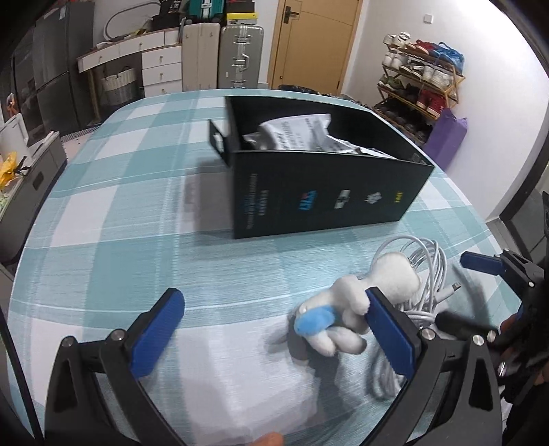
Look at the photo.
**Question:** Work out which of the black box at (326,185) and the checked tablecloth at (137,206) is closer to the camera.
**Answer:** black box

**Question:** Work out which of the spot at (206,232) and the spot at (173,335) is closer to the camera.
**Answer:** spot at (173,335)

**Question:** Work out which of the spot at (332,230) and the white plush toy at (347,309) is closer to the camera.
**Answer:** white plush toy at (347,309)

